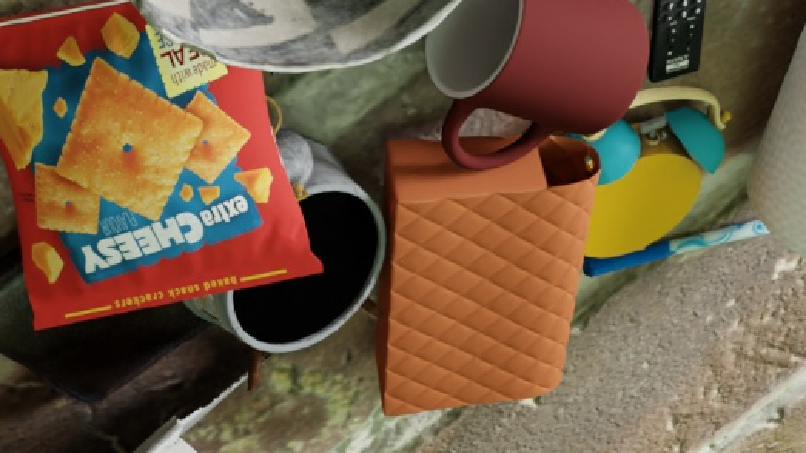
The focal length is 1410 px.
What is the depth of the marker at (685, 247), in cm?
87.9
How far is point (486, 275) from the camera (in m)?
0.736
